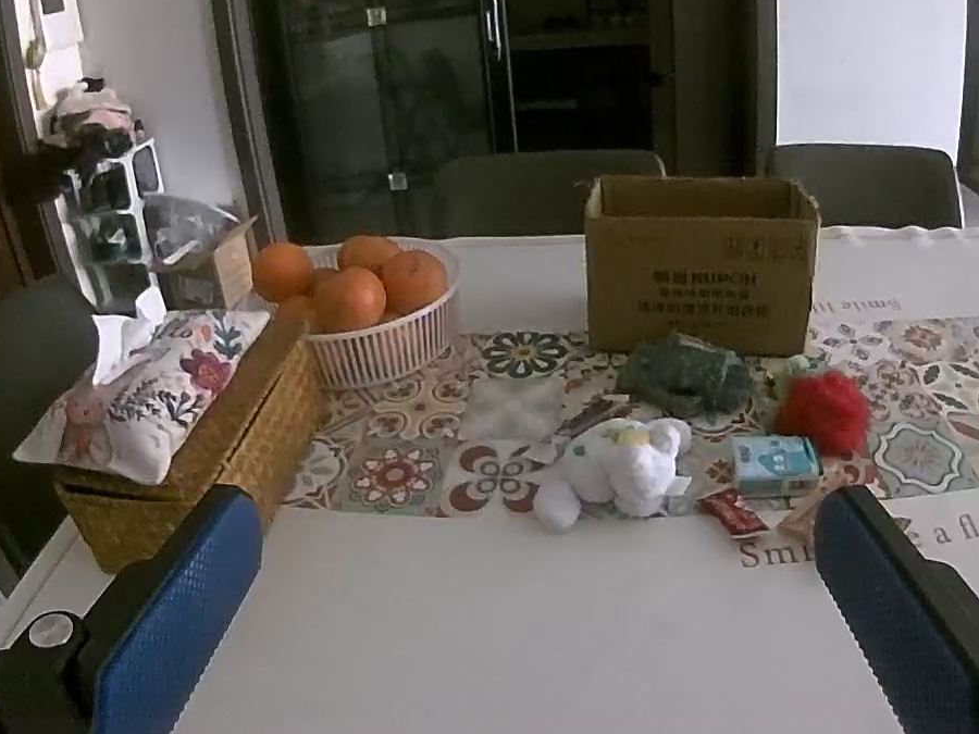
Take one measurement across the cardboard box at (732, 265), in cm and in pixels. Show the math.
Physical span ~ 23.0 cm
Edge pixels: (586, 261), (813, 268)
Span in the image = sqrt((813 - 586)**2 + (268 - 261)**2) = 227 px
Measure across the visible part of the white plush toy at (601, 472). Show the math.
Physical span ~ 10.5 cm
Edge pixels: (542, 483), (676, 460)
Span in the image = sqrt((676 - 542)**2 + (483 - 460)**2) = 136 px
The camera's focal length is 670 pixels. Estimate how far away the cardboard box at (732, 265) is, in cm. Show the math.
Distance from the camera = focal length * physical span / span in the image = 670 * 23.0 / 227 = 67.9 cm
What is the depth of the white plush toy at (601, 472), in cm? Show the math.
Distance from the camera = focal length * physical span / span in the image = 670 * 10.5 / 136 = 51.7 cm
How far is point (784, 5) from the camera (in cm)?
157.5
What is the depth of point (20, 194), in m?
1.610
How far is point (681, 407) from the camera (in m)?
0.598
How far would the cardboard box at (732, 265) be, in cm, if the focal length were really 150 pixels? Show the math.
Distance from the camera = focal length * physical span / span in the image = 150 * 23.0 / 227 = 15.2 cm
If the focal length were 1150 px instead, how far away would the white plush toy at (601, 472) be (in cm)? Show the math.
Distance from the camera = focal length * physical span / span in the image = 1150 * 10.5 / 136 = 88.8 cm
